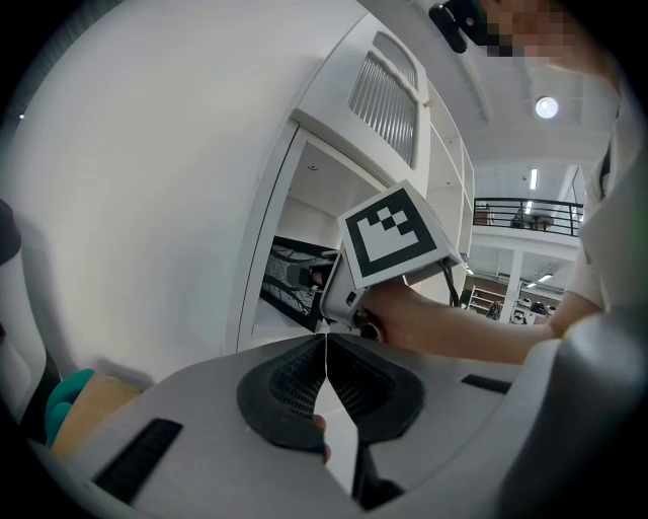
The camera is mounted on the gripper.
How far is the spot at pixel (291, 179) away from the spot at pixel (368, 208)?
Options: 100 millimeters | 22 millimeters | 47 millimeters | 213 millimeters

100 millimeters

The spot at pixel (359, 355) vs the spot at pixel (317, 277), which is nearer the lens?
Options: the spot at pixel (317, 277) | the spot at pixel (359, 355)

the spot at pixel (359, 355)

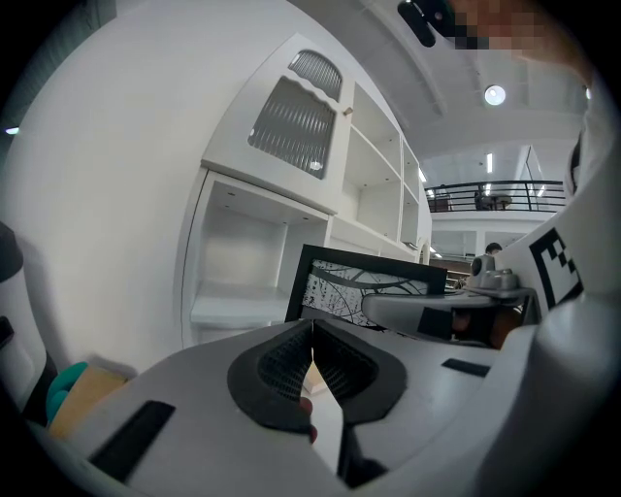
How far is the spot at pixel (380, 229) away from the spot at pixel (332, 145)?
Options: 258 millimeters | 457 millimeters

457 millimeters

The spot at pixel (349, 118) vs the spot at pixel (222, 303), which is nearer the lens?
Options: the spot at pixel (222, 303) | the spot at pixel (349, 118)

the spot at pixel (222, 303)

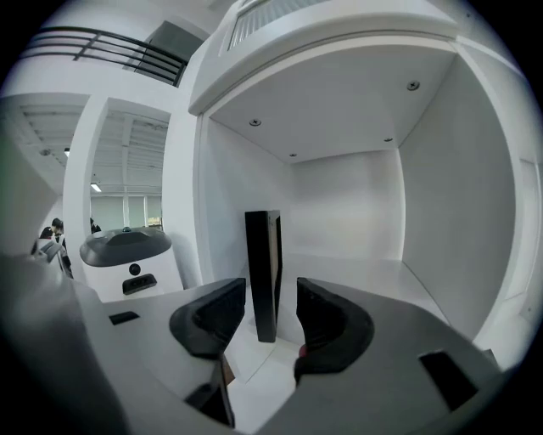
How far is the spot at pixel (170, 183) away from the spot at pixel (245, 171)?
Options: 1104 millimeters | 1782 millimeters | 683 millimeters

1104 millimeters

The spot at pixel (288, 124) vs the spot at pixel (170, 183), which is nearer the lens?
Options: the spot at pixel (170, 183) | the spot at pixel (288, 124)

the spot at pixel (288, 124)

